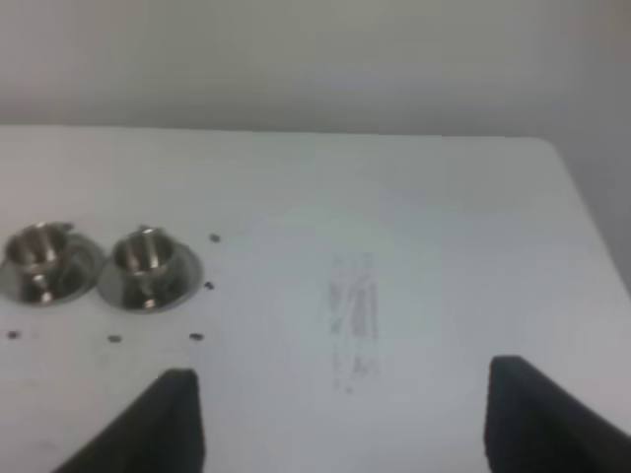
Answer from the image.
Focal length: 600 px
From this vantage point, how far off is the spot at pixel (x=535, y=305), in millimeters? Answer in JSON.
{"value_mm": 557}

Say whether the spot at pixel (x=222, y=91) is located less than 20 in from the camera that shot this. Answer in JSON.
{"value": false}

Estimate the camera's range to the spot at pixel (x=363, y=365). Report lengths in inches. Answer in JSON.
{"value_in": 19.8}

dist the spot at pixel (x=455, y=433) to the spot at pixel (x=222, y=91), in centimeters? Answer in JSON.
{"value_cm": 51.7}

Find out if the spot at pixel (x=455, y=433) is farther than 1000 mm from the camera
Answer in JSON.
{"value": false}

